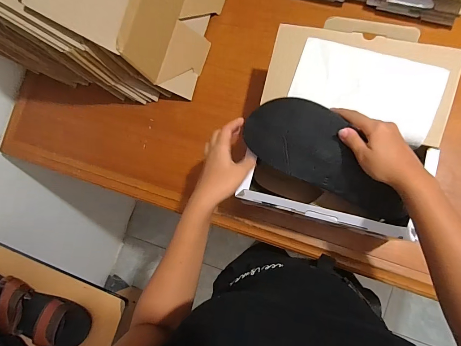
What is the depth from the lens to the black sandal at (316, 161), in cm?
43.9
